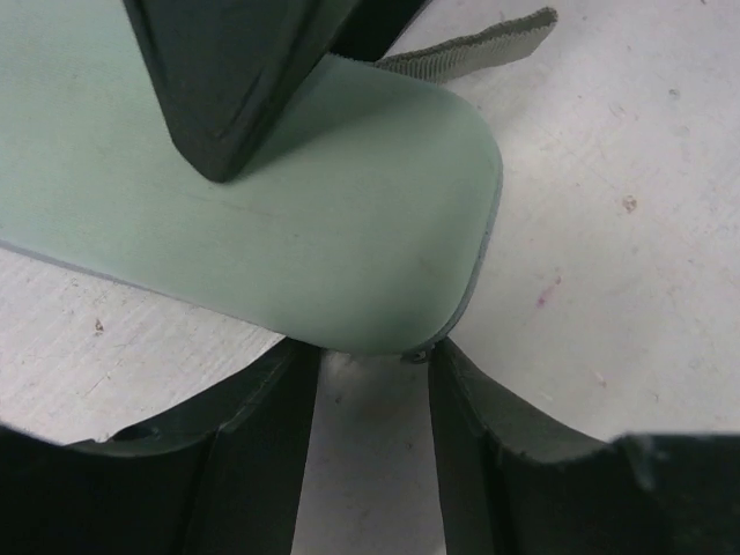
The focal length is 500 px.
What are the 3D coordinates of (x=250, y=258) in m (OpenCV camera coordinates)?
(-0.033, -0.005, 0.138)

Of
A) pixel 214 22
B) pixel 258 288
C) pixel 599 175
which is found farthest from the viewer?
pixel 599 175

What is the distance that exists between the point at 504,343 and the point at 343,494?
2.63 inches

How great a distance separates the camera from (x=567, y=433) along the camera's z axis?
0.244 feet

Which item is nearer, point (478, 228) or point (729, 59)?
point (478, 228)

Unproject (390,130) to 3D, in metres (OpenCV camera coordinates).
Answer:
(0.006, -0.042, 0.144)

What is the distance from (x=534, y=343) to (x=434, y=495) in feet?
0.182

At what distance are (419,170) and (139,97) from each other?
0.269 feet

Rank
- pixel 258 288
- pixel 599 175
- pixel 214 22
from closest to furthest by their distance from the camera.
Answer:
pixel 214 22, pixel 258 288, pixel 599 175

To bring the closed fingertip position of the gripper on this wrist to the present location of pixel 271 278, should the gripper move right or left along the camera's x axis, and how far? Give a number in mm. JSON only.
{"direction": "left", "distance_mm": 27}

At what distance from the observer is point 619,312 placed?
0.156 metres

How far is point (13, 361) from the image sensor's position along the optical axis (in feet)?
0.507

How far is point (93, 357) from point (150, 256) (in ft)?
0.135

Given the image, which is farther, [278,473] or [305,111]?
[305,111]

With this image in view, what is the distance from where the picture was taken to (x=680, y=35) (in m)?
0.172

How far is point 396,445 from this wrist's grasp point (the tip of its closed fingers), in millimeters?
33

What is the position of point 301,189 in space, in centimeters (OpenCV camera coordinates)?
(-1.9, -2.4, 13.8)

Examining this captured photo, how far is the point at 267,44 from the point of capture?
0.259ft

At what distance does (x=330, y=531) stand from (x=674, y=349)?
0.396 feet

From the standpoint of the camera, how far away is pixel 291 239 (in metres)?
0.138

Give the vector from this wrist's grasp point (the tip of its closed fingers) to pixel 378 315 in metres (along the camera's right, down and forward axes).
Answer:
(0.002, -0.008, -0.007)

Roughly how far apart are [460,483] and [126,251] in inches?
4.47

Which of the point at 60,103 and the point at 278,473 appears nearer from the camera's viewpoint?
the point at 278,473

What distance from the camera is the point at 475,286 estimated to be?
0.157 m

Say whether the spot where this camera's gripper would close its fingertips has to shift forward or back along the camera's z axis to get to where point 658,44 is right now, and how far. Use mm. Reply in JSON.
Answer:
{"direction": "forward", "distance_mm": 22}

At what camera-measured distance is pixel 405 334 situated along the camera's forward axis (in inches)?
5.69

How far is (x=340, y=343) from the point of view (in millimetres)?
144
